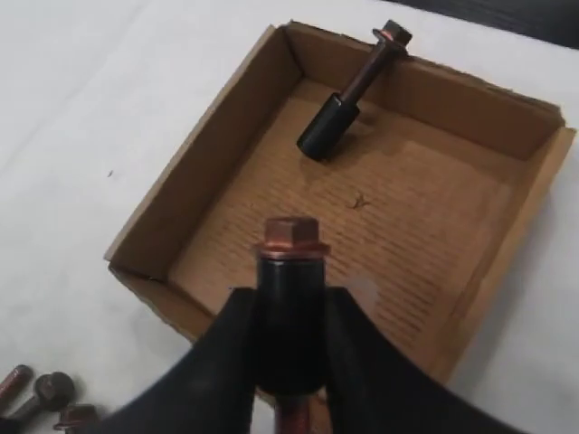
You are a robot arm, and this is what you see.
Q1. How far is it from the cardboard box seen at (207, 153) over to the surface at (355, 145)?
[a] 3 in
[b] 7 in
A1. [a]

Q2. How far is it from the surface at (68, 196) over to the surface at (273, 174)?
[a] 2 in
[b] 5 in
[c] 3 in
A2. [b]

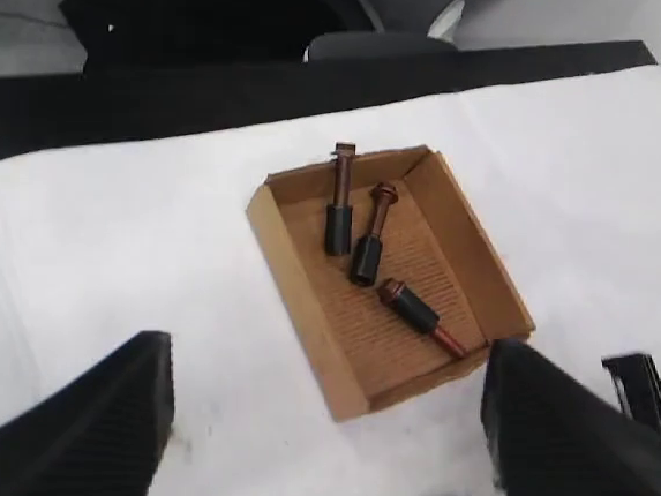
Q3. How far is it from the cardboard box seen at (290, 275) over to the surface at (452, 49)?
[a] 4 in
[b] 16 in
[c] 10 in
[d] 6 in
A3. [b]

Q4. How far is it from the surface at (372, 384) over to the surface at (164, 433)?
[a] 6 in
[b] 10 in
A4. [b]

